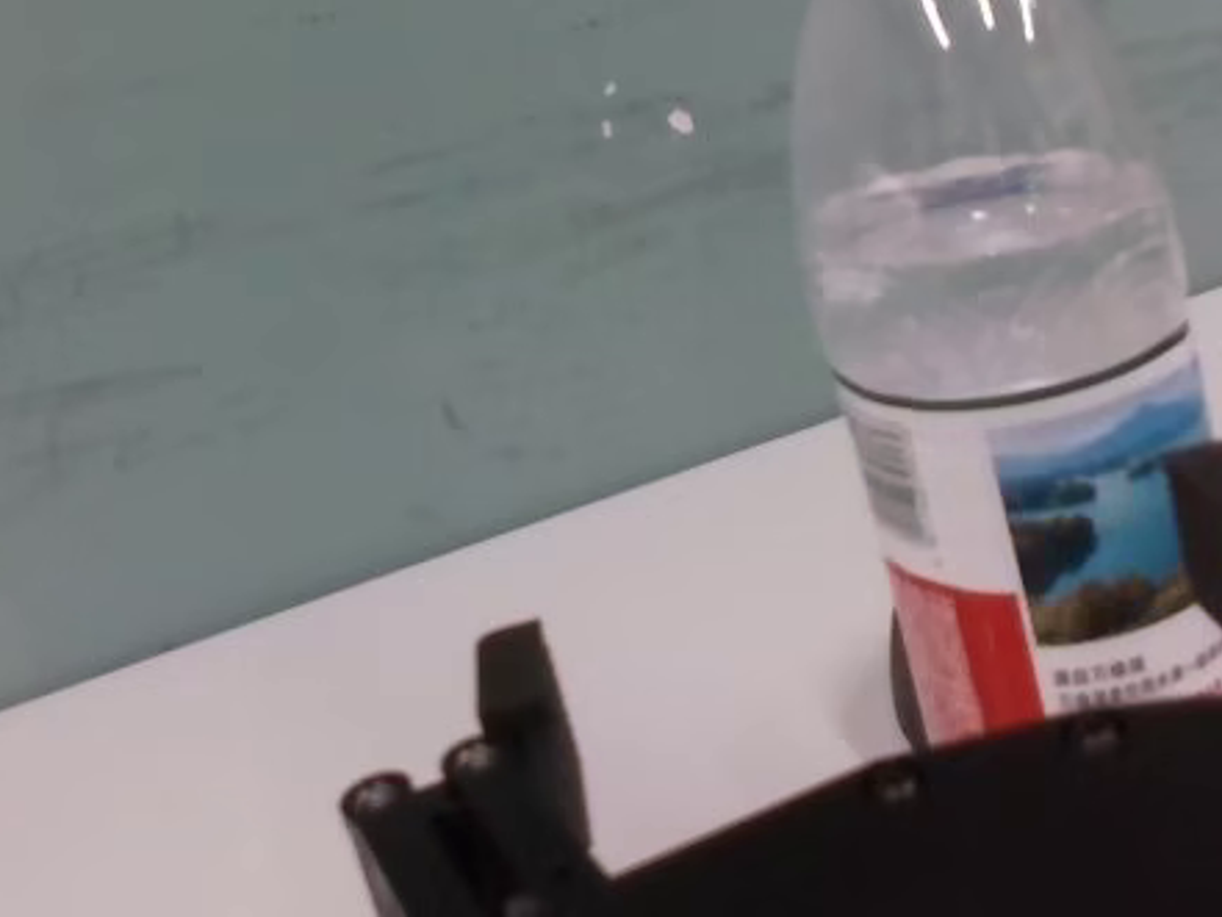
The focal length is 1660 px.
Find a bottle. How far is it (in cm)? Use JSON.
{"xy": [982, 209], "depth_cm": 27.8}
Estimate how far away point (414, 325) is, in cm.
57.4
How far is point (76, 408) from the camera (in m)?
0.555
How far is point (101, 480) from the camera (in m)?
0.562
